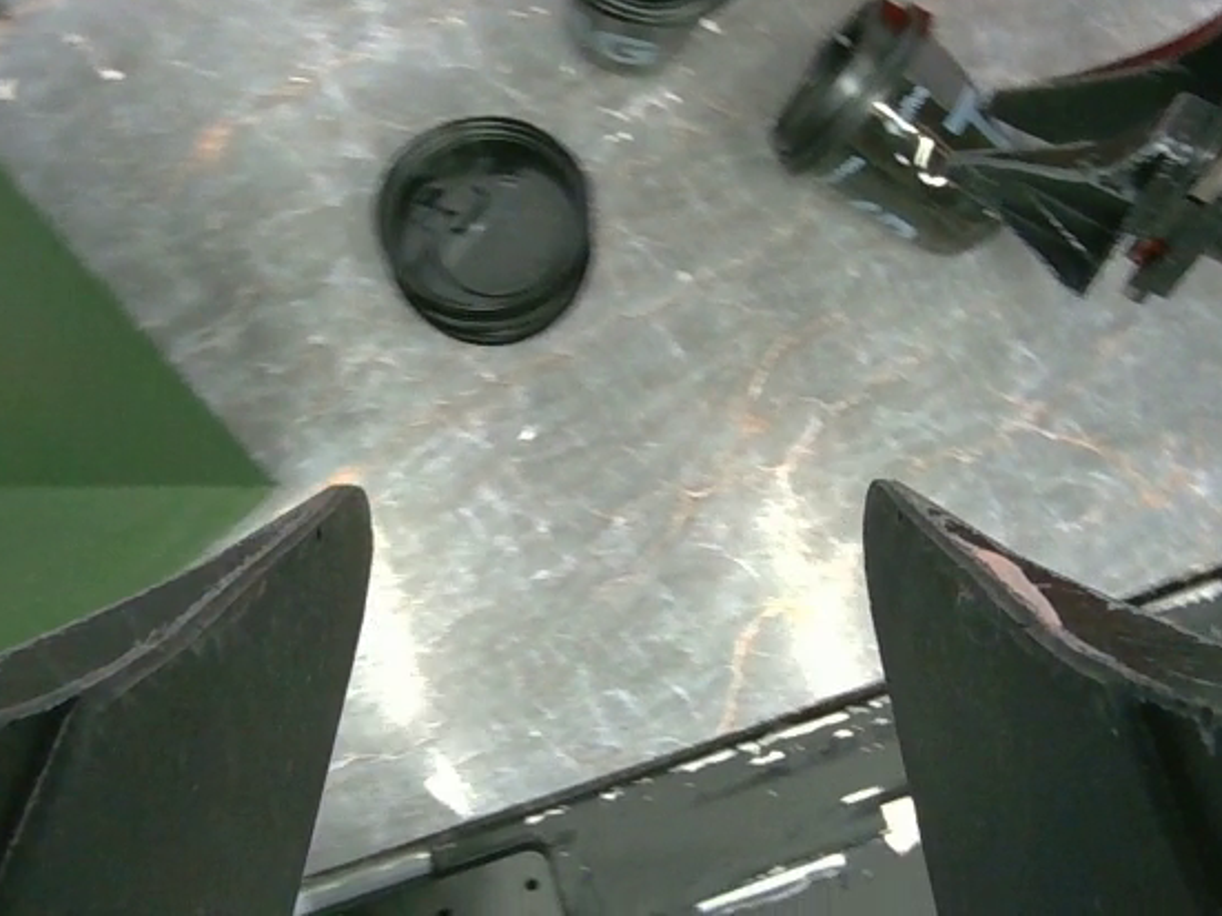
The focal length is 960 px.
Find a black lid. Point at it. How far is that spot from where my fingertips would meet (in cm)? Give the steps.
Where the fingertips would meet: at (612, 506), depth ≈ 14.9 cm
Black lid: at (482, 205), depth ≈ 42.0 cm
Ahead = object depth − fingertip depth = 42.0 − 14.9 = 27.1 cm
Right of the fingertips ≈ -6.0 cm
Down from the fingertips ≈ -9.8 cm
Distance = √(ahead² + right² + down²) = √(27.1² + (-6.0)² + (-9.8)²) = 29.4 cm
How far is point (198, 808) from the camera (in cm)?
8.8
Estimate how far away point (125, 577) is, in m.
0.35
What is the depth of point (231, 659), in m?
0.10
